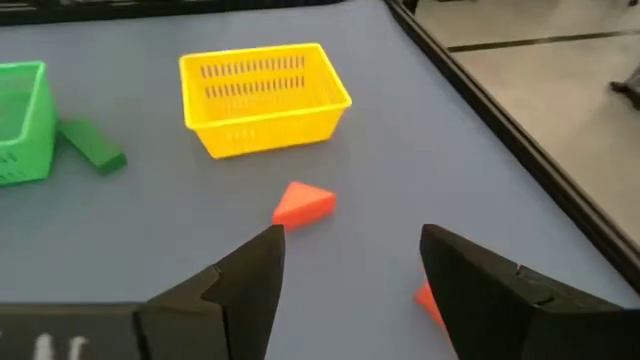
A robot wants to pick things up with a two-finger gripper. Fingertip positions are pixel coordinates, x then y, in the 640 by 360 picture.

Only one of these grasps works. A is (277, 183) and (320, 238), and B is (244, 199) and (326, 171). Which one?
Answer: A

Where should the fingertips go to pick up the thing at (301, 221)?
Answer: [[258, 232], [344, 201]]

